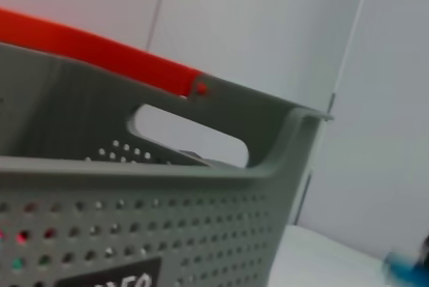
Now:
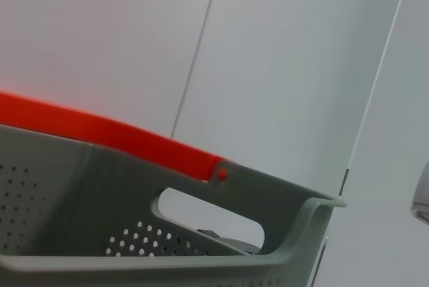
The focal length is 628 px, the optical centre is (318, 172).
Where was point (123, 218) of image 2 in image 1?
[98, 136]
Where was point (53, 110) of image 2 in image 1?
[16, 18]
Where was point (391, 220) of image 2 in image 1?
[377, 145]
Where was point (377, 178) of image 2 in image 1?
[363, 102]
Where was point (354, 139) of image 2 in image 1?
[339, 61]
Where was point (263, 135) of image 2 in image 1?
[244, 54]
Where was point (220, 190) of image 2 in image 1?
[200, 106]
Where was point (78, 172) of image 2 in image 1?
[46, 87]
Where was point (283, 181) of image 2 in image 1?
[267, 96]
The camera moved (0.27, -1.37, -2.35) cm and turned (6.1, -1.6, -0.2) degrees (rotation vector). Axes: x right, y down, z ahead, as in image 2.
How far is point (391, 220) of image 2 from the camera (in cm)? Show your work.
Same point in image 1: (377, 145)
Lens distortion: small
Without the rotation = (377, 145) rotated by (-6.1, 1.6, 0.2) degrees = (395, 212)
Disparity in y = 212 − 220 = -8 px, too small to triangulate
Depth ≈ 94.4 cm
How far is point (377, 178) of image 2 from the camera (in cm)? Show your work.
Same point in image 1: (363, 102)
Lens distortion: small
Without the rotation = (363, 102) rotated by (-6.1, 1.6, 0.2) degrees = (380, 169)
Disparity in y = 169 − 178 = -9 px, too small to triangulate
Depth ≈ 95.9 cm
